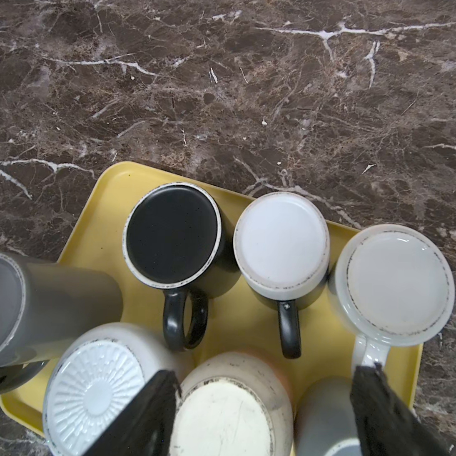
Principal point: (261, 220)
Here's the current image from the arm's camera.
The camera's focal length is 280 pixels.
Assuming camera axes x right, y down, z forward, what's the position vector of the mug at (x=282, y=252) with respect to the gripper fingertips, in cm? (1.4, -3.1, 9.9)
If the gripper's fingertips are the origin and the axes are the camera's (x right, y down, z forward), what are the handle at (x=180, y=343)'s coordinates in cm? (-6.3, 3.6, 12.0)
